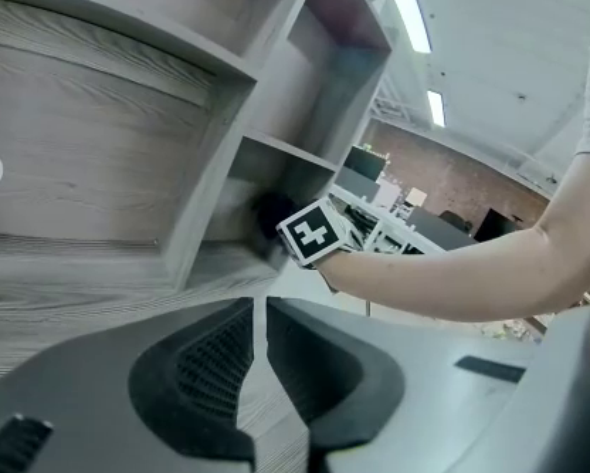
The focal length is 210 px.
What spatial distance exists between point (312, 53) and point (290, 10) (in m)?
0.228

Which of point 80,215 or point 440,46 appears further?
point 440,46

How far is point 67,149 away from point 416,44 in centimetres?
260.2

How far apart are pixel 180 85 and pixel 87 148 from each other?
0.168 metres

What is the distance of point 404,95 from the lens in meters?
3.185

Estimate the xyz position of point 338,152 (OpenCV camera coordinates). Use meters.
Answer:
(0.094, -0.171, 0.425)

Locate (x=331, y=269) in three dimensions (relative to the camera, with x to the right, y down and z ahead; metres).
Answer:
(0.049, 0.045, 0.299)

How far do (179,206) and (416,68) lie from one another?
363.3cm

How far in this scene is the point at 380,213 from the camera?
228.6 cm

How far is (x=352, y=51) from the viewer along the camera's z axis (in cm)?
36.6

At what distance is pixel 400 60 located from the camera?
2.297 meters

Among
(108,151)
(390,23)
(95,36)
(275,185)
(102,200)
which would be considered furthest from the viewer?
(390,23)

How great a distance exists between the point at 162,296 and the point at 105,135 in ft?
0.849

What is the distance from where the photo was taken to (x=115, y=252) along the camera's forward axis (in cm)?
30.1

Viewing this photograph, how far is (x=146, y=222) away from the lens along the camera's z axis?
0.342m

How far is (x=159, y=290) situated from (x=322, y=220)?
0.272 meters

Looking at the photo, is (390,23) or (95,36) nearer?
(95,36)

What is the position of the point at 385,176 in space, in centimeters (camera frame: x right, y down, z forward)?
(109.3, -67.5, 244.6)

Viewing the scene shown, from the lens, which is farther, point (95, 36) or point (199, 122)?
point (199, 122)

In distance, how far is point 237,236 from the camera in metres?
0.548

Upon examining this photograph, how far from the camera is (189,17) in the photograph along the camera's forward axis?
17.6cm

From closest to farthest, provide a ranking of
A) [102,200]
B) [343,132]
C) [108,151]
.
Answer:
1. [108,151]
2. [102,200]
3. [343,132]

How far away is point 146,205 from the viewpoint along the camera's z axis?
1.056 feet
